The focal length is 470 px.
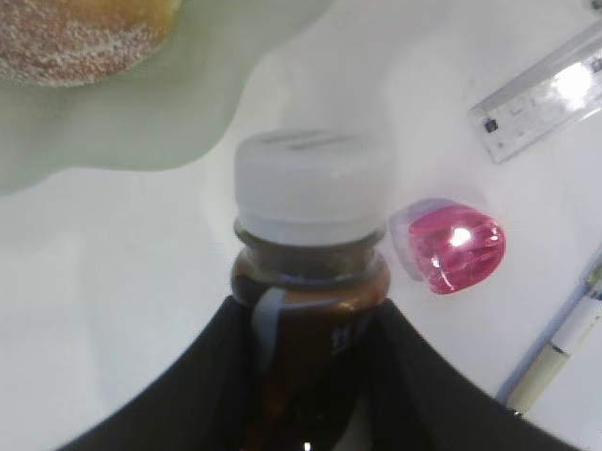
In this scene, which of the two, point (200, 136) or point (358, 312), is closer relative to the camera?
point (358, 312)

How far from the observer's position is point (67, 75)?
163mm

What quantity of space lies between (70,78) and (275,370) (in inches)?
5.15

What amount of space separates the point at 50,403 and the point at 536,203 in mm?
263

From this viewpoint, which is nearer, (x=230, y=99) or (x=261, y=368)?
(x=261, y=368)

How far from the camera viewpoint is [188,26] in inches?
7.63

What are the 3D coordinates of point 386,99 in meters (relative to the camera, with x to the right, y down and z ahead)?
(0.039, -0.057, 0.210)

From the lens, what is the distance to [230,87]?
205 millimetres

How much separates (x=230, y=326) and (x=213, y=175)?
0.126 metres

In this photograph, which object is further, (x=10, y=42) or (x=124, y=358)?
(x=124, y=358)

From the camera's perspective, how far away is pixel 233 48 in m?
0.200

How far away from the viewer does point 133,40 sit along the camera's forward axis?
15.9 cm

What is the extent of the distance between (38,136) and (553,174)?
237mm

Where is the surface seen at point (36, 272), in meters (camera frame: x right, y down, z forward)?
(-0.125, 0.022, 0.224)

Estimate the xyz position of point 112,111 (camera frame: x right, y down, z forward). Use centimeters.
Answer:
(-8.2, -5.0, 20.4)

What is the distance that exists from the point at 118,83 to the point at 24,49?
0.183ft

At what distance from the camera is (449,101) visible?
212mm

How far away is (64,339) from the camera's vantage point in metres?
0.234

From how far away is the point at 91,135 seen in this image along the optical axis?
0.207 metres

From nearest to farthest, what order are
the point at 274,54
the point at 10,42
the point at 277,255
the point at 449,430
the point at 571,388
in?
the point at 449,430
the point at 277,255
the point at 10,42
the point at 274,54
the point at 571,388

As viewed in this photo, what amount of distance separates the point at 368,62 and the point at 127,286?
15.4cm

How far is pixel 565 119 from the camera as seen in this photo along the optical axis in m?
0.217

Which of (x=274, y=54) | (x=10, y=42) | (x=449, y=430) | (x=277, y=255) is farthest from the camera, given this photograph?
(x=274, y=54)
